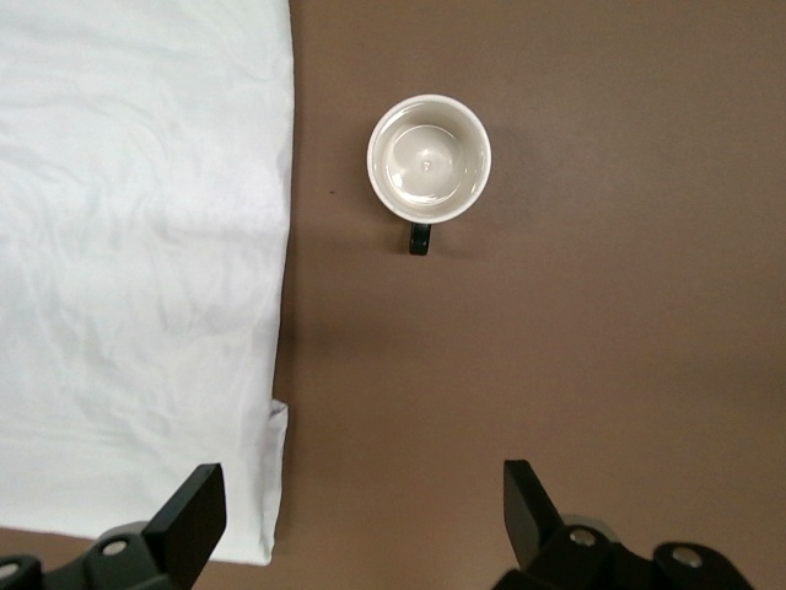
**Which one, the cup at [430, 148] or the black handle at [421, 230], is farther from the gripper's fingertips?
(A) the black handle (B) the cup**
B

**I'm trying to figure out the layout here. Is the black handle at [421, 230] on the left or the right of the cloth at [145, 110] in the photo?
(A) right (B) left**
A

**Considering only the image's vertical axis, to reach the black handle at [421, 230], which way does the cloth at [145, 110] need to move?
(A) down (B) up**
A

